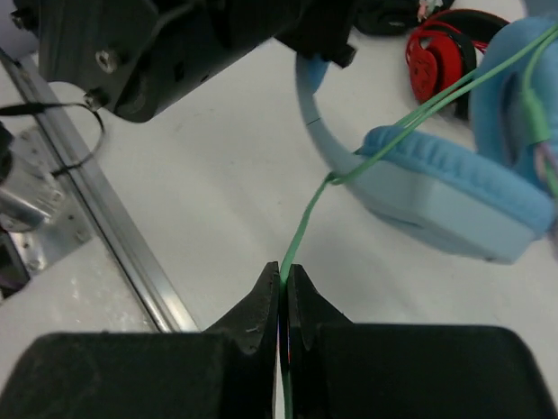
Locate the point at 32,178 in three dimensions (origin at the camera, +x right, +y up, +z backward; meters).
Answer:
(-0.292, 0.036, -0.420)

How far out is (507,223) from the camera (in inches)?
7.35

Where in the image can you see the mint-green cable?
(308,217)

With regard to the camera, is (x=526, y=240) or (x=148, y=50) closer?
(x=148, y=50)

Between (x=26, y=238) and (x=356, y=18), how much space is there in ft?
1.737

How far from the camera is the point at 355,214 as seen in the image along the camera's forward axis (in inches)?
17.09

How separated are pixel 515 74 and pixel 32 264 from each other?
508 millimetres

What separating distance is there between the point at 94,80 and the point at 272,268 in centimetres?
8.4

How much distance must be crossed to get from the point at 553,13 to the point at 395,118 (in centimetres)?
27.3

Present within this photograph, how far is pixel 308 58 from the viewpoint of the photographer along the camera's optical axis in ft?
0.607

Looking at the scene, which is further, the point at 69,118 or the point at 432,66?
the point at 69,118

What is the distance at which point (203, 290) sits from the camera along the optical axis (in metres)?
0.409

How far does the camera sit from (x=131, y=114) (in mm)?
113

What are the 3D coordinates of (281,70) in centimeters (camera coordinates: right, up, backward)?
(0.3, 20.4, -51.9)

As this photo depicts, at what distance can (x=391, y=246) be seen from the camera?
41.7 centimetres

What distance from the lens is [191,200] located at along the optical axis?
45.2 centimetres

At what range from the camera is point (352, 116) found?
1.594 ft

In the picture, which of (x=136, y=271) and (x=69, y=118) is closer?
(x=136, y=271)
